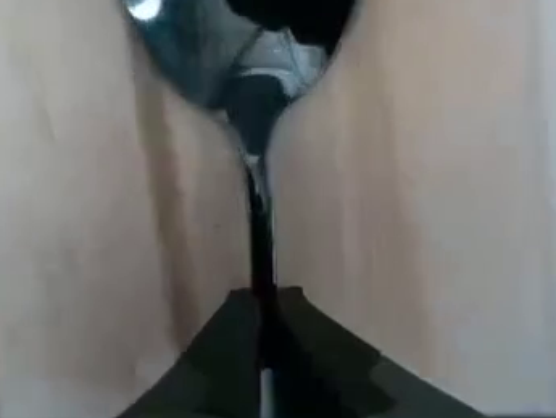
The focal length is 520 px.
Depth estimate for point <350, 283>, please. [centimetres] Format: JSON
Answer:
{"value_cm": 11.0}
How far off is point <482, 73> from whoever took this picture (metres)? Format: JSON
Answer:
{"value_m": 0.112}
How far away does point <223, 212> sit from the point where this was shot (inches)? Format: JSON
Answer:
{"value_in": 4.0}
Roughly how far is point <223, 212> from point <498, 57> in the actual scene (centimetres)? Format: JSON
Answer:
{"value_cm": 6.4}
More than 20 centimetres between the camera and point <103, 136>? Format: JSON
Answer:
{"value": false}
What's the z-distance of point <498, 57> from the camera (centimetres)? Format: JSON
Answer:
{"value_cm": 11.3}
